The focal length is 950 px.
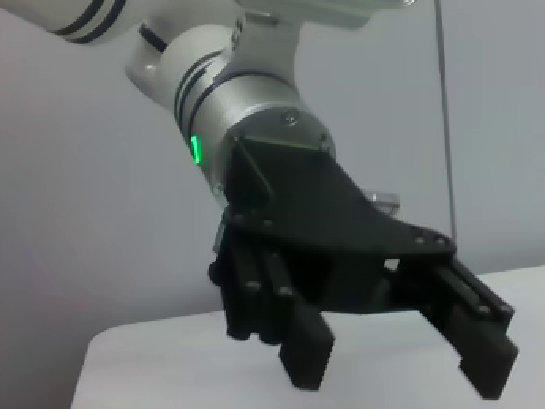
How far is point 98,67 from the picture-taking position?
0.761 m

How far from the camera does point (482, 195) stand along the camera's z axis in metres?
0.797

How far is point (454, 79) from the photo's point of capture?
2.519 feet

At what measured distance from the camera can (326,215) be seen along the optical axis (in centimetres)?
40.4

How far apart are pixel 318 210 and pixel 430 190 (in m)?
0.404

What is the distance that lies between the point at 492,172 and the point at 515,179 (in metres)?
0.021

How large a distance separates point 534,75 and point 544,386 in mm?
294

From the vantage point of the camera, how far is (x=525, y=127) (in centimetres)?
78.0

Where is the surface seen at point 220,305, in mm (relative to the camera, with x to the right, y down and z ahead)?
(-43, 85, 815)

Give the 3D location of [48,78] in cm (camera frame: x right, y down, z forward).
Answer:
(-17.5, -9.9, 76.3)

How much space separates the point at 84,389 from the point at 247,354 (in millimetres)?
111

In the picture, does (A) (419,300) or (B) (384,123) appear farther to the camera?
(B) (384,123)

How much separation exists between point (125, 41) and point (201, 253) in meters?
0.184

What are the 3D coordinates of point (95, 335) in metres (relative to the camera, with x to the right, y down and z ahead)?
(-0.146, 0.108, 0.814)

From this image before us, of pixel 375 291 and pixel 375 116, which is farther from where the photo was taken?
pixel 375 116

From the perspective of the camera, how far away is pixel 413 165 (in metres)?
0.788

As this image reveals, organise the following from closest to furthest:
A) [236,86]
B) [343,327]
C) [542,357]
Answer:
[236,86], [542,357], [343,327]

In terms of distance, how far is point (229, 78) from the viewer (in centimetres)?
48.2

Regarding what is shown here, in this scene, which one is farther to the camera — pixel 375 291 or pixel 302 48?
pixel 302 48

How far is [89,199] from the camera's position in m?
0.790

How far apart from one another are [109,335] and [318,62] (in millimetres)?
270

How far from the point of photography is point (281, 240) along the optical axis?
385 millimetres

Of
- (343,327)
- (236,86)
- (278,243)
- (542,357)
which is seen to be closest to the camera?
(278,243)
